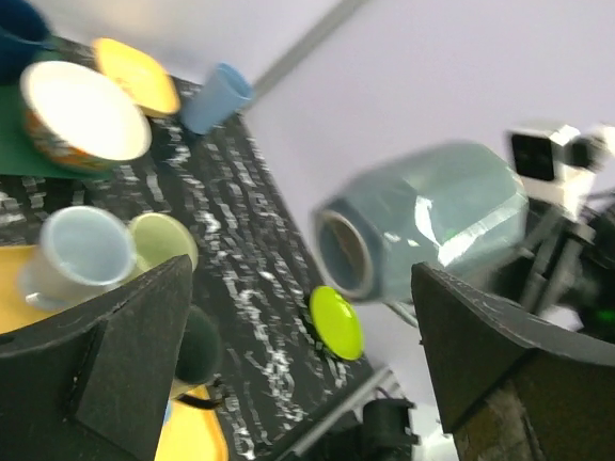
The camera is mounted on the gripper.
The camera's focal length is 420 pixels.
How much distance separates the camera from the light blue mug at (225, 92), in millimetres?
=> It's 745 mm away.
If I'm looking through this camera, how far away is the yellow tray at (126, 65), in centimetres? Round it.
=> The depth is 72 cm.
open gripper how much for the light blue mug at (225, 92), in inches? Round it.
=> I'd put it at 3 in.
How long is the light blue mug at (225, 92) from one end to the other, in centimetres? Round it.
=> That's around 15 cm.
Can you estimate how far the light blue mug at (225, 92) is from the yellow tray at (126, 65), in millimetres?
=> About 177 mm, straight-line.
